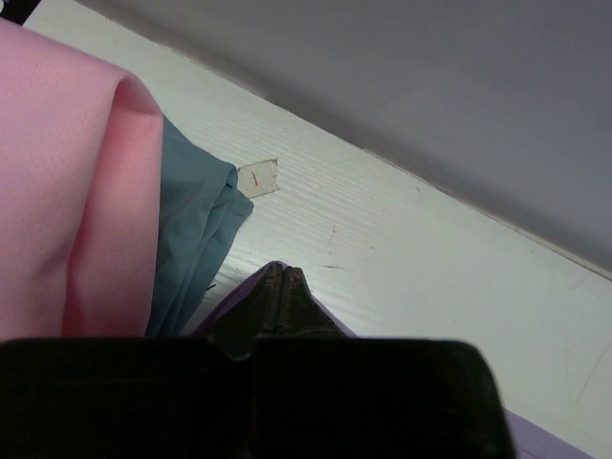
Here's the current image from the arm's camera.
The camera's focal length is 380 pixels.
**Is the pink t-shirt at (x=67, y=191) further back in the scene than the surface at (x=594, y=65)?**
no

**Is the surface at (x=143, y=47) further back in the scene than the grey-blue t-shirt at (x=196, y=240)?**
yes

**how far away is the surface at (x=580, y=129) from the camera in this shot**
around 18.5 centimeters

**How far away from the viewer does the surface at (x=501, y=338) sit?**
around 25.3 centimeters

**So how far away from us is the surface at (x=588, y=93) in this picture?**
around 16.5 centimeters

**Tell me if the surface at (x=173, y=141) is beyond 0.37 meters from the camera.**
no

